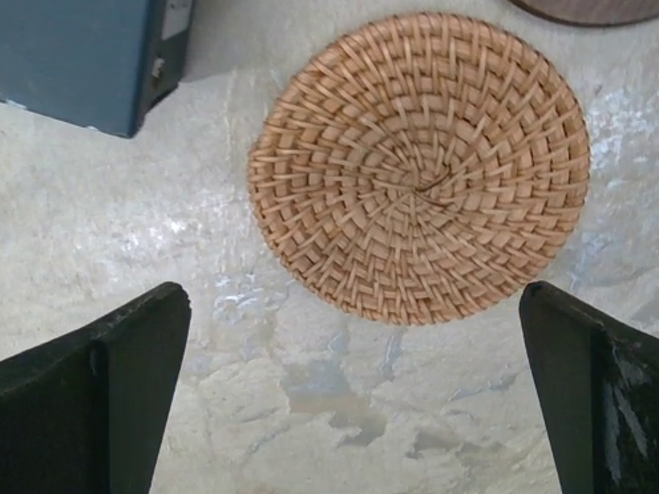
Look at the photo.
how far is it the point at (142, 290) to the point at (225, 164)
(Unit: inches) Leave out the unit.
2.2
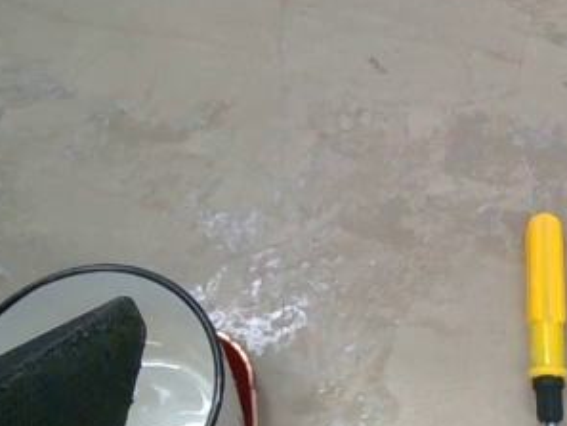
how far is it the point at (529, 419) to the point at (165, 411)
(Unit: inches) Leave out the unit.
6.3
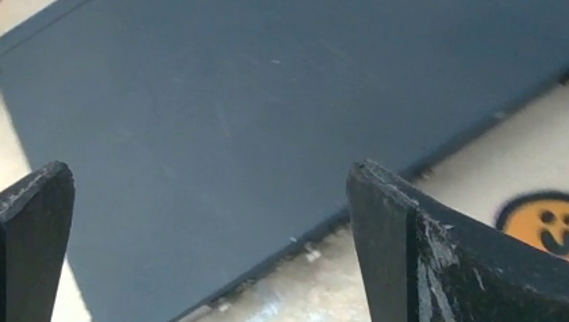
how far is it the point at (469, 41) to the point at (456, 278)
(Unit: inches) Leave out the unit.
13.7
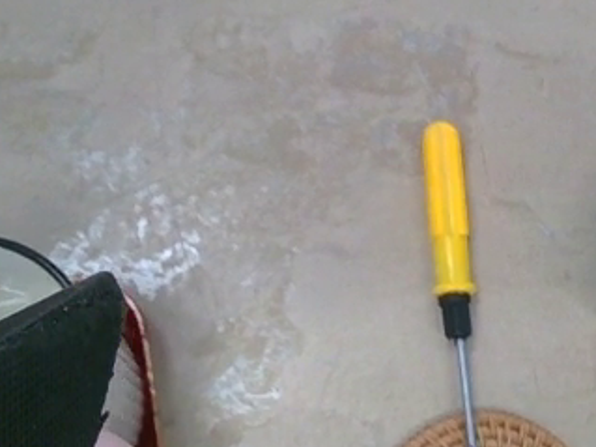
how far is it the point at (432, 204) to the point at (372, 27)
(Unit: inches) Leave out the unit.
4.0
